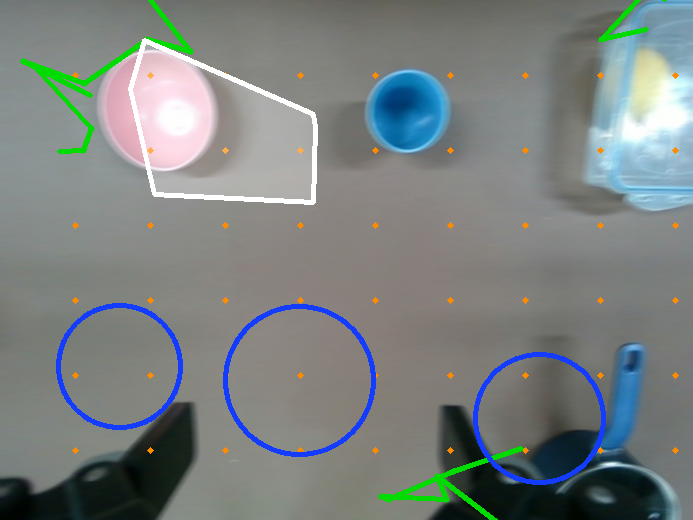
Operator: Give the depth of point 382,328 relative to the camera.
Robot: ~23.4in.
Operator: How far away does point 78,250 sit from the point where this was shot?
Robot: ~22.7in.
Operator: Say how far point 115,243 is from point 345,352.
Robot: ~14.0in.
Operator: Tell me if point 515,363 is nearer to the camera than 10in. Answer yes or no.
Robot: No.
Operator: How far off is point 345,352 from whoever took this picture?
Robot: ~23.7in.
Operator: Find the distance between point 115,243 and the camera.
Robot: ~22.6in.
